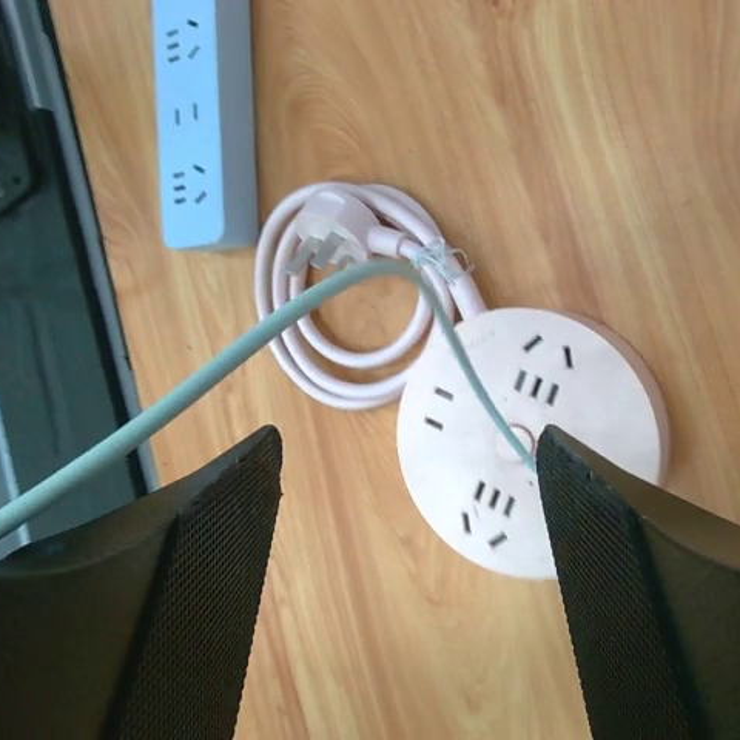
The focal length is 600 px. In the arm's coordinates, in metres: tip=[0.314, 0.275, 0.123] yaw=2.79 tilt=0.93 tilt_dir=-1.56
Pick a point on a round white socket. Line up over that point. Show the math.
Round white socket: pixel (552, 369)
Going straight down, the gripper lands at: (504, 418)
Gap right in the image ≈ 0.019 m
Gap up in the image ≈ 0.018 m
Image right, in the arm's axes = (cos(yaw), sin(yaw)) = (cos(2.79), sin(2.79)) = (-0.939, 0.344)
Image up, in the arm's axes = (-sin(yaw), cos(yaw)) = (-0.344, -0.939)
Move = gap right × image right + gap up × image up = 0.019 × (-0.939, 0.344) + 0.018 × (-0.344, -0.939) = (-0.024, -0.010) m
New position = tip + move = (0.314, 0.275) + (-0.024, -0.010) = (0.290, 0.265) m
Length of the move = √((-0.024)² + (-0.010)²) = 0.026 m
Lined up before the move (within 0.02 m)? 0.026 ≥ 0.02, so no
